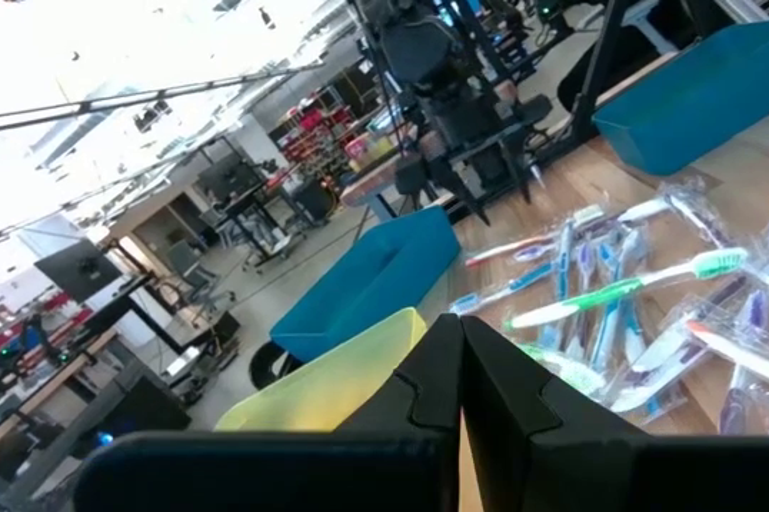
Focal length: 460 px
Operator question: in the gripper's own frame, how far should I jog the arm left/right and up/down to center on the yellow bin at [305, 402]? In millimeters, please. 141 millimeters to the left, 260 millimeters down
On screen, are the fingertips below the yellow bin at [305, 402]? No
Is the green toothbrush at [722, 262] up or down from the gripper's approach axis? Down
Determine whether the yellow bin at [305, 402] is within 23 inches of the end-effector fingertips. Yes
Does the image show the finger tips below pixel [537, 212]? Yes
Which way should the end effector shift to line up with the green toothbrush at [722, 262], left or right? Right
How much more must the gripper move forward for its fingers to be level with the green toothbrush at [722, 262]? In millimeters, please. 191 millimeters
